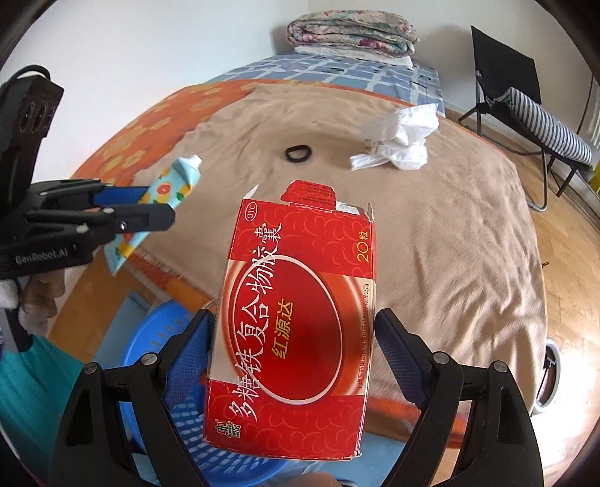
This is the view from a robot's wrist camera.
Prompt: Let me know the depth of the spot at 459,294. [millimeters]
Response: About 185 mm.

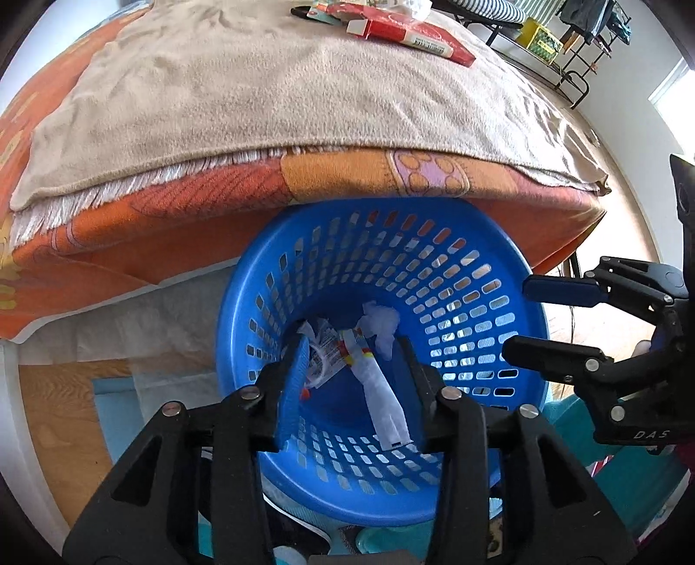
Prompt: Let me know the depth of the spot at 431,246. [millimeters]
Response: About 257 mm.

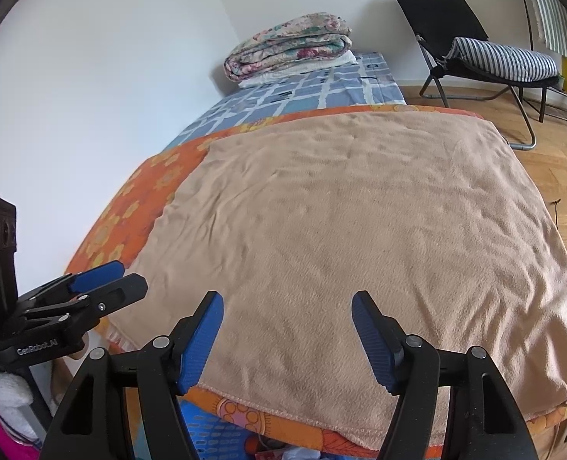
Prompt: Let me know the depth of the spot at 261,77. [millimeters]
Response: About 1144 mm.

